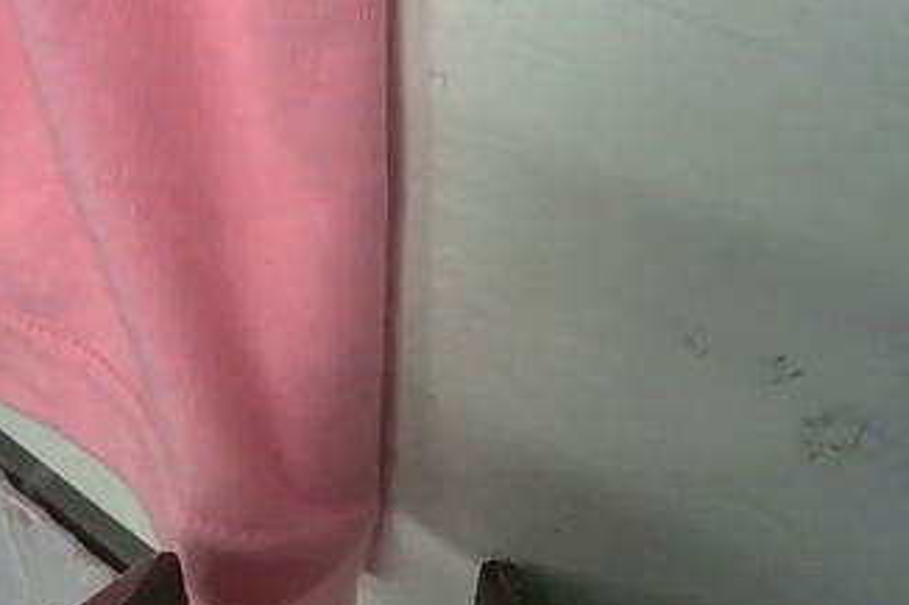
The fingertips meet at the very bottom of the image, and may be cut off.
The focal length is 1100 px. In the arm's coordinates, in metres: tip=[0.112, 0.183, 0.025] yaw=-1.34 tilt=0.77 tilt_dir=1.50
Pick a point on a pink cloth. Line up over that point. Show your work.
Pink cloth: pixel (37, 37)
Spot straight below the gripper: (363, 557)
Error right in the picture: about -0.041 m
Error up in the picture: about 0.065 m
Picture right, in the arm's axes = (cos(yaw), sin(yaw)) = (cos(-1.34), sin(-1.34)) = (0.229, -0.973)
Picture up, in the arm's axes = (-sin(yaw), cos(yaw)) = (0.973, 0.229)
Move = error right * picture right + error up * picture up = -0.041 * (0.229, -0.973) + 0.065 * (0.973, 0.229) = (0.054, 0.055) m
Target = tip + move = (0.112, 0.183) + (0.054, 0.055) = (0.166, 0.238) m
Length of the move = sqrt(0.054^2 + 0.055^2) = 0.077 m
Lined up before moving (within 0.02 m)? 0.077 >= 0.02, so no
